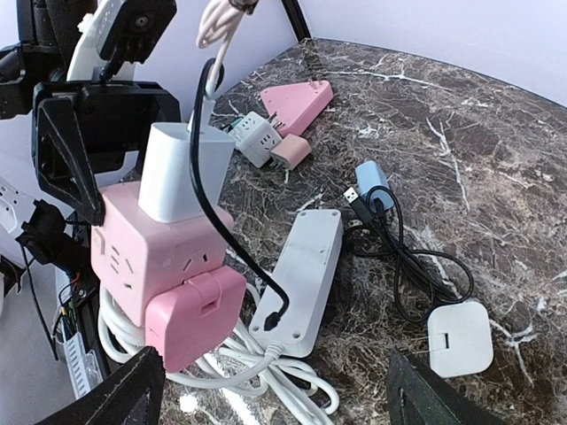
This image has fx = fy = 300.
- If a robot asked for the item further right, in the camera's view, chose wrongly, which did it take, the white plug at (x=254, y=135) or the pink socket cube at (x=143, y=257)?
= the pink socket cube
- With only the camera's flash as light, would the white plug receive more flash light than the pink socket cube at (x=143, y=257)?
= no
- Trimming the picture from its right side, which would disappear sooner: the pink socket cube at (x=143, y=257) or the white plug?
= the white plug
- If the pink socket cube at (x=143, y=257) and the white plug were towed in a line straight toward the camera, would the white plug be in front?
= no
